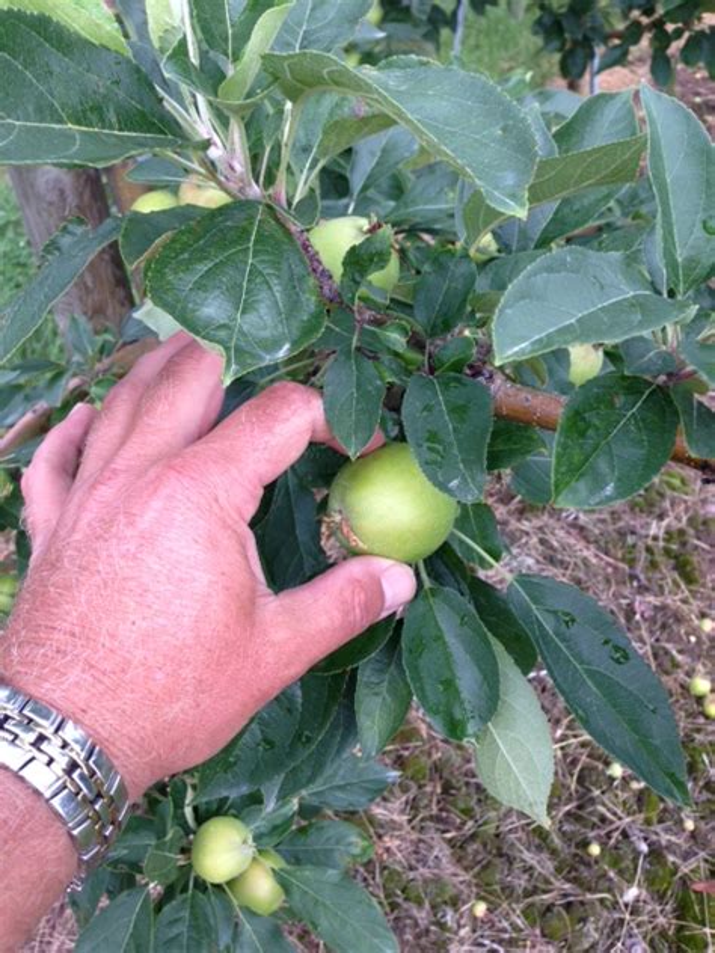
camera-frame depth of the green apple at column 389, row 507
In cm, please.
53.9 centimeters
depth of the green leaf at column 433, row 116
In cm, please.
41.1 centimeters
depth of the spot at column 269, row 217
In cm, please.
47.8 centimeters
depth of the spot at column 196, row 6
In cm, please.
46.1 centimeters
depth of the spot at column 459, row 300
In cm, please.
53.4 centimeters
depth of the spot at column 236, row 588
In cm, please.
52.3 centimeters
